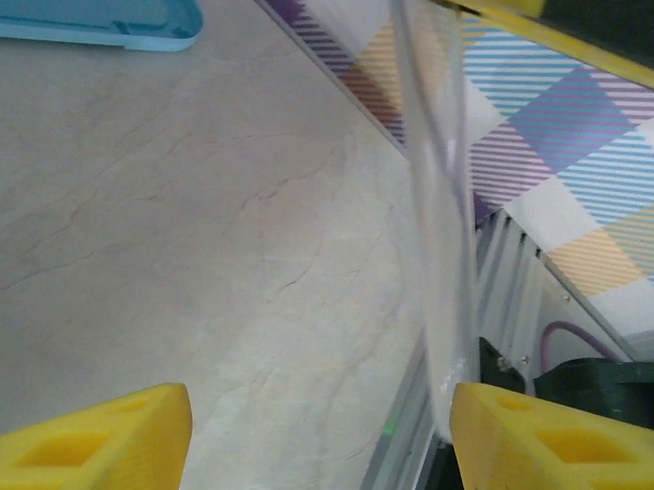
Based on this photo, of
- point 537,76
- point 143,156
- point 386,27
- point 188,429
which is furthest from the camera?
point 386,27

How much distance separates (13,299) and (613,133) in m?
0.537

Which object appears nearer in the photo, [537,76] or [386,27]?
[537,76]

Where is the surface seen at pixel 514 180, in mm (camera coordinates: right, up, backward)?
(230, 79, -525)

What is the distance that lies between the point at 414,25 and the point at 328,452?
255mm

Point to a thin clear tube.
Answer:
(437, 201)

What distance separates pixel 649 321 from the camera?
0.556 m

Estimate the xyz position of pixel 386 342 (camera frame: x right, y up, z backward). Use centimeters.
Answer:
(4.7, -7.8, -34.1)

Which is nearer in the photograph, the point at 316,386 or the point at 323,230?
the point at 316,386

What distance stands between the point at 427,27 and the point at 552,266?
54.8 centimetres

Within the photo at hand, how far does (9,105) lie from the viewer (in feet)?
0.813

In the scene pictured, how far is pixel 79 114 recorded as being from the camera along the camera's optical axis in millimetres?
272

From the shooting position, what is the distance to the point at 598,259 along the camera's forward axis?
1.765 feet

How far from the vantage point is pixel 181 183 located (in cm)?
29.4

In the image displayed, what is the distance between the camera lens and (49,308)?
216 mm

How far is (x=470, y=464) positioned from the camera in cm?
8.3

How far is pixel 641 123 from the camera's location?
433 mm

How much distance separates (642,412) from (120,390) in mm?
279
